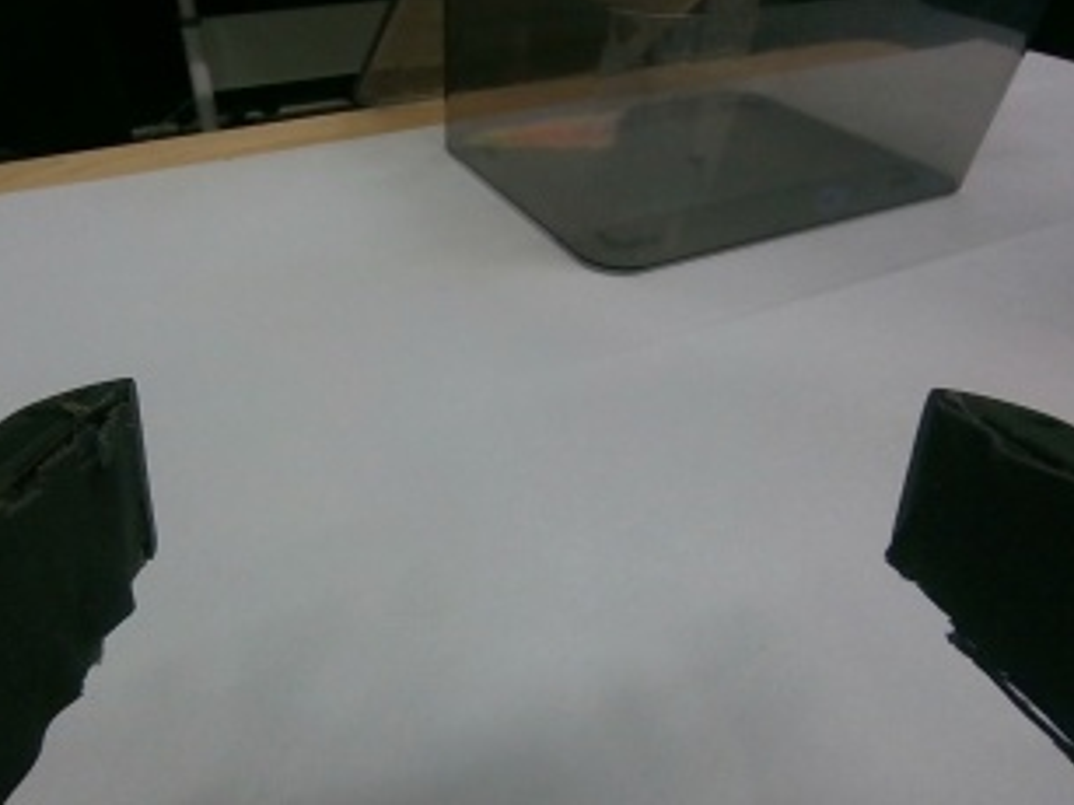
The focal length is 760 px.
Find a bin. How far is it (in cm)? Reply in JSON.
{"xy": [722, 124], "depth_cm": 28.0}
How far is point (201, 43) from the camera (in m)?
1.531
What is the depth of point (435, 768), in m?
0.154
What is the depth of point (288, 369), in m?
0.257
